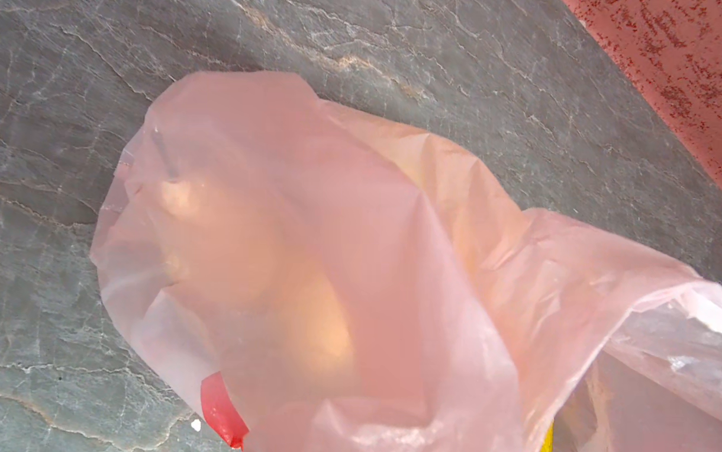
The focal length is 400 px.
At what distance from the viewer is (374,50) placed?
0.37 m

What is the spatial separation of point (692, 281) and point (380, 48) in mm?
278

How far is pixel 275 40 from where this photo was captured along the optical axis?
31.2 centimetres

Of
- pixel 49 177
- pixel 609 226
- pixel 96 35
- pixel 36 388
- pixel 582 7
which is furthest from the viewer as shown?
pixel 582 7

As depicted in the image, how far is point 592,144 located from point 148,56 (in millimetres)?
469

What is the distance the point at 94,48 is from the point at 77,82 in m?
0.03

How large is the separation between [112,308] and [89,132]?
102 mm

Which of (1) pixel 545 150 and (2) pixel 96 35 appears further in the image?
(1) pixel 545 150

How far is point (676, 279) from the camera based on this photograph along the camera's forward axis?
166 mm

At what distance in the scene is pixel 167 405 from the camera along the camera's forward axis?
211mm

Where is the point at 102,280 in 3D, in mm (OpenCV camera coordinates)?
(-146, 28, 201)

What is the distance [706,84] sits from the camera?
23.56 inches

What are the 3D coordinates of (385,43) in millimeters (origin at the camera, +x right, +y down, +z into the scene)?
(16, -144, 374)

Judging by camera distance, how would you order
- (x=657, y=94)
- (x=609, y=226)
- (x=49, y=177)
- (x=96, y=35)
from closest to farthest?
(x=49, y=177)
(x=96, y=35)
(x=609, y=226)
(x=657, y=94)

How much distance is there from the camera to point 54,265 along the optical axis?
0.639 feet

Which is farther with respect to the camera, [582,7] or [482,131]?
[582,7]

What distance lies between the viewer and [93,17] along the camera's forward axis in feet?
0.78

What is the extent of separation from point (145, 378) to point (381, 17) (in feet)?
1.09

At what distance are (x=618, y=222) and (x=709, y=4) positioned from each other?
229 mm

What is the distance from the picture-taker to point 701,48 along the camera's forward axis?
0.57 metres

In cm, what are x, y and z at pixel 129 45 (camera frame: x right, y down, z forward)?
(-15.0, -10.9, 24.8)

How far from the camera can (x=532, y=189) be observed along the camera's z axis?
1.451 ft

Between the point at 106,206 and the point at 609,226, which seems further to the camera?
the point at 609,226
